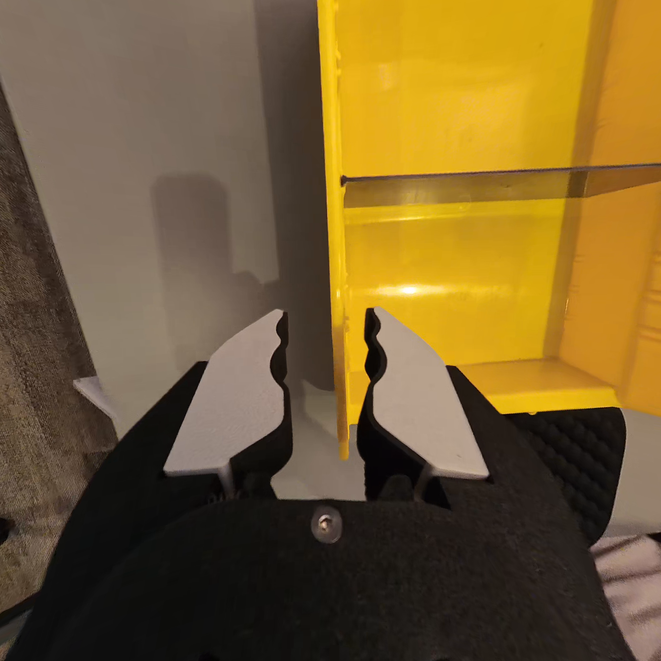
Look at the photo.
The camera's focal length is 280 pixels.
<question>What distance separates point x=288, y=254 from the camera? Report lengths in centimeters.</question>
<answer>The camera is 21.1 centimetres from point x=288, y=254.</answer>
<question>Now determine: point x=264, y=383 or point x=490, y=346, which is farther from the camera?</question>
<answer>Point x=490, y=346 is further away.</answer>
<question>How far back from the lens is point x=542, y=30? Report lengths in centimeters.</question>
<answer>Approximately 18.2 centimetres.</answer>
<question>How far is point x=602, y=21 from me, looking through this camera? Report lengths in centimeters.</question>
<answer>18.1 centimetres or so.</answer>
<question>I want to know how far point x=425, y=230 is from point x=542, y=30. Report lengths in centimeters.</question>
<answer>That's roughly 14.1 centimetres.</answer>
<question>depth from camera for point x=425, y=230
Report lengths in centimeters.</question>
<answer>Its depth is about 21.0 centimetres.</answer>
